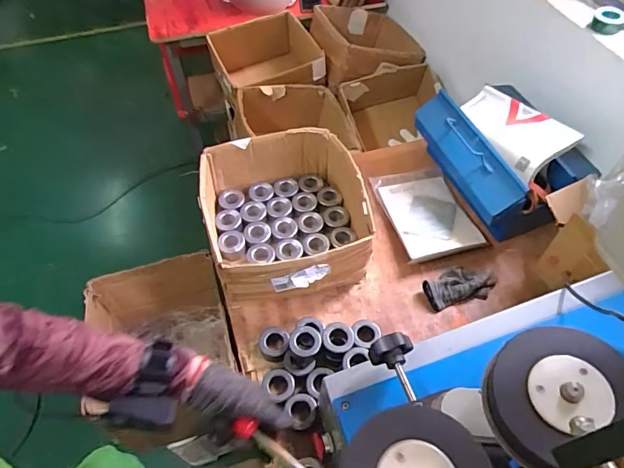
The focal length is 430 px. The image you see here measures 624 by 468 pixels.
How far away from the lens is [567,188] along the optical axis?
2.847ft

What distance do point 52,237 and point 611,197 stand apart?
1953 millimetres

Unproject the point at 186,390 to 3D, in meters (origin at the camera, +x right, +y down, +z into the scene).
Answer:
(-0.143, 0.177, 0.493)

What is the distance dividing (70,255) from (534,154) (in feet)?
5.96

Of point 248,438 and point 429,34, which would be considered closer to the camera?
point 248,438

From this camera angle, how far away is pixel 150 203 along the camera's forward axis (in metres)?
1.93

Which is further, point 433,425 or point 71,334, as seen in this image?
point 71,334

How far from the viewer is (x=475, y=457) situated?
1.254ft

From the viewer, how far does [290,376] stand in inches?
32.27

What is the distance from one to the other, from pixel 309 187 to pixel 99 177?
141.1 centimetres

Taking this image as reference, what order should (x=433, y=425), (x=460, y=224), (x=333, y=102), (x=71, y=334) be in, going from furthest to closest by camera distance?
1. (x=333, y=102)
2. (x=460, y=224)
3. (x=71, y=334)
4. (x=433, y=425)

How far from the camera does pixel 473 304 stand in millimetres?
943

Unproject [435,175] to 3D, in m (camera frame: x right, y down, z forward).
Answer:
(0.324, -0.153, 1.137)

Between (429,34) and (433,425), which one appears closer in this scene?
(433,425)

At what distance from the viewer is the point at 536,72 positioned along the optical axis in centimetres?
155.7

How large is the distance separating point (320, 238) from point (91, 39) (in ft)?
7.10

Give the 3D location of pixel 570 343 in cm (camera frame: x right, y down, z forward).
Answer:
(25.2, 10.7, 42.4)

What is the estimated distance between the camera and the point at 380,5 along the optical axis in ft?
5.38

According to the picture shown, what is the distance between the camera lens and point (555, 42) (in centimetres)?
146.0

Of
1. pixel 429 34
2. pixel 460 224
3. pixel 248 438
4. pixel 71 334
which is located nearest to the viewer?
pixel 71 334

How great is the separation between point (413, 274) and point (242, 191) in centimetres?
45.3

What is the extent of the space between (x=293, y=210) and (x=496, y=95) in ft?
1.88

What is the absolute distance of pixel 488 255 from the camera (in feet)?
3.32
